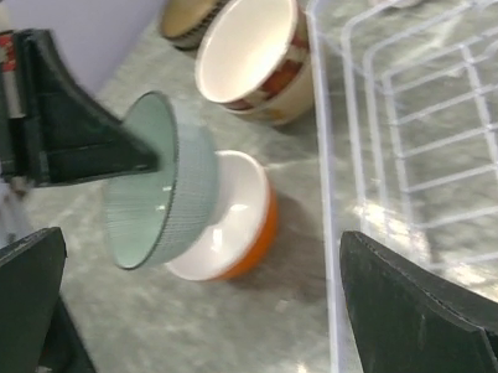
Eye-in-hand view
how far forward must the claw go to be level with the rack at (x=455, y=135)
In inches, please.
7.0 inches
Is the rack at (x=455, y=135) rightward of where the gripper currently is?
yes
